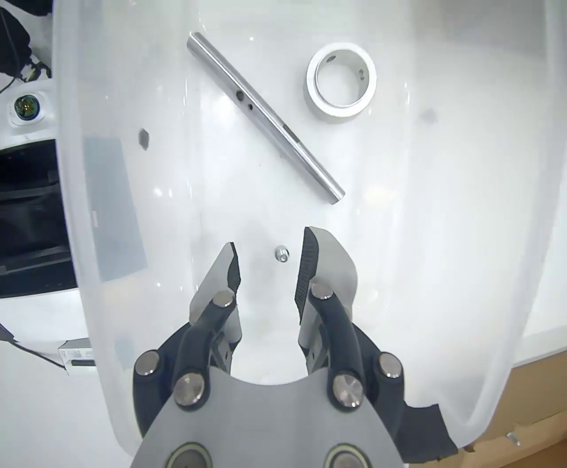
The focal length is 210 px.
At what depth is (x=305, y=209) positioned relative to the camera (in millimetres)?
187

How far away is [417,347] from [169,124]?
31.3 cm

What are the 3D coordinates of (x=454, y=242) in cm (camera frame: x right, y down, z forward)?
(16.9, 1.0, 19.4)

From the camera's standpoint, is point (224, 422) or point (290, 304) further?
point (290, 304)

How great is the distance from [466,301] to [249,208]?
0.238 m

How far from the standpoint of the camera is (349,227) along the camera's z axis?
0.625ft

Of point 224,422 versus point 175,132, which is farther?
point 175,132

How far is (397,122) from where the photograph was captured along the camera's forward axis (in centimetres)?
17.4

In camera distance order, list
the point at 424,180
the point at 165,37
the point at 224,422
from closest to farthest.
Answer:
1. the point at 224,422
2. the point at 165,37
3. the point at 424,180

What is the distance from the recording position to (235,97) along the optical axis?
16.4 cm

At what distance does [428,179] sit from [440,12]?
5.70 inches

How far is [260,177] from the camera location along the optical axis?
18.0 cm

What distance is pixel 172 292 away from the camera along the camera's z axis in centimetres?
18.8

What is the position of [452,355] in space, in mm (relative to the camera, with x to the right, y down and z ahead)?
(193, 135, 220)

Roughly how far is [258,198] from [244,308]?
0.101 m

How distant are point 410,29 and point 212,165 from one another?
0.658 ft

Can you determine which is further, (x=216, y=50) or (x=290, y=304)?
(x=290, y=304)

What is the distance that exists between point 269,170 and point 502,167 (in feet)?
0.737

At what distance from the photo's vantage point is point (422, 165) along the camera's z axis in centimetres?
18.0

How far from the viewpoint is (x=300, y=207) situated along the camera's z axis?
186 mm

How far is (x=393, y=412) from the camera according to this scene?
0.056m

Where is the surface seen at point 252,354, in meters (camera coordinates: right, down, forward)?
(-0.023, 0.119, 0.205)

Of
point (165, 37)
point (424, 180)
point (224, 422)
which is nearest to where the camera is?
point (224, 422)
